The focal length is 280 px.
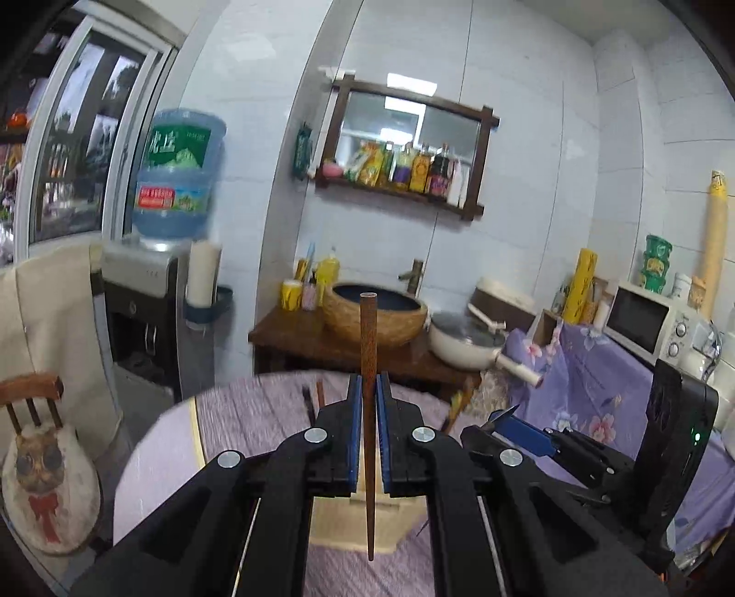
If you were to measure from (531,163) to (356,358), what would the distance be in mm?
1230

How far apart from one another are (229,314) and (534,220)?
1.411m

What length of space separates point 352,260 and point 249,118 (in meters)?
0.747

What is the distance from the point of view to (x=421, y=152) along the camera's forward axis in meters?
1.043

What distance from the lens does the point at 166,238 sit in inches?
25.56

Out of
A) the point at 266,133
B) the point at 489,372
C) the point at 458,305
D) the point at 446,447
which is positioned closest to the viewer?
the point at 446,447

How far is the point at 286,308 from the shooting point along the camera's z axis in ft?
3.680

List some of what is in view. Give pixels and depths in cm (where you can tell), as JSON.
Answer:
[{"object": "brown wooden chopstick", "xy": [368, 349], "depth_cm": 11.6}, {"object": "cat cushion", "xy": [42, 464]}, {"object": "pan", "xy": [464, 340], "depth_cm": 85.4}, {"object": "woven basin", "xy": [398, 323], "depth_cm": 88.9}, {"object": "water dispenser", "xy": [152, 312]}, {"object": "cream utensil holder", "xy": [354, 524], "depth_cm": 25.8}]

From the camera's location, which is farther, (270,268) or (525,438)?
(270,268)

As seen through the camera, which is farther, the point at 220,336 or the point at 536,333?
the point at 536,333

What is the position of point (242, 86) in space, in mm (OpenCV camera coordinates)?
(-433, -765, 670)

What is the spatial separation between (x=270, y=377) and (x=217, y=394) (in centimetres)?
14.7

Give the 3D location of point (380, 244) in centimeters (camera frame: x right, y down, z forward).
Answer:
(5.1, -28.1, 122.7)

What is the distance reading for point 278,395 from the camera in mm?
590

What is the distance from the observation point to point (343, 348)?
35.56 inches

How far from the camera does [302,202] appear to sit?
1161 mm

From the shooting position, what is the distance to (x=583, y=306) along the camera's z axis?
1050mm

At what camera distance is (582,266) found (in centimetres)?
102.0
